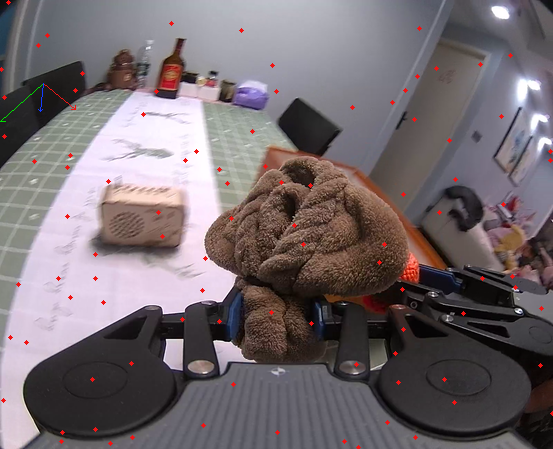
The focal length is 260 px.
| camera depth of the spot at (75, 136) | 17 in |
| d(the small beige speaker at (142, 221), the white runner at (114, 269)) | 3 in |
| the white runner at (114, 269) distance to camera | 10 in |
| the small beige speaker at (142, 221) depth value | 11 in |
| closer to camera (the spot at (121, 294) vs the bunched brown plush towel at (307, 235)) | The bunched brown plush towel at (307, 235) |
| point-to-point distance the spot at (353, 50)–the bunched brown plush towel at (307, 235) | 54 in |
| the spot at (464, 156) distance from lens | 77 in |
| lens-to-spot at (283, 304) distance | 5 in |
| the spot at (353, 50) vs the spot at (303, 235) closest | The spot at (303, 235) |
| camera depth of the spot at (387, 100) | 52 in |
